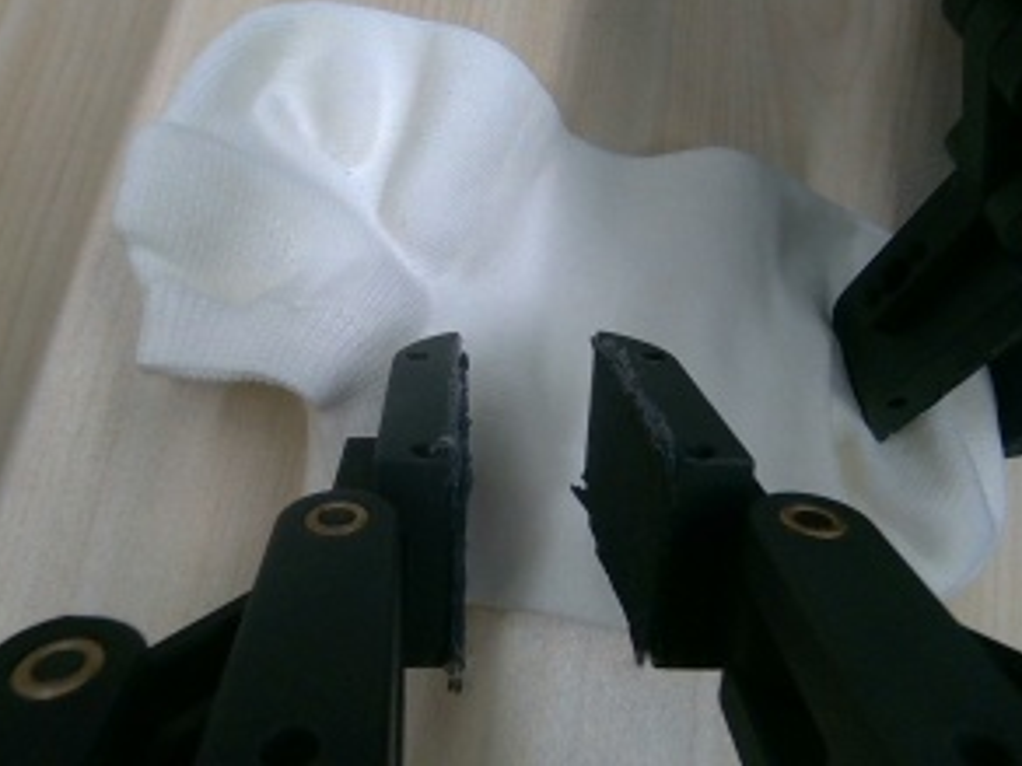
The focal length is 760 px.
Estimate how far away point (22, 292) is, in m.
0.13
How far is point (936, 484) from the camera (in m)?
0.12
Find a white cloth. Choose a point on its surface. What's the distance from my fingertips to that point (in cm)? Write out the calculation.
Where the fingertips would meet: at (526, 397), depth ≈ 11.4 cm
White cloth: at (372, 204), depth ≈ 11.4 cm
Forward = object depth − fingertip depth = 11.4 − 11.4 = 0.0 cm
Right of the fingertips ≈ -2.3 cm
Down from the fingertips ≈ -2.9 cm
Total distance = √(forward² + right² + down²) = √(0.0² + (-2.3)² + (-2.9)²) = 3.7 cm
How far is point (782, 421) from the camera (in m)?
0.12
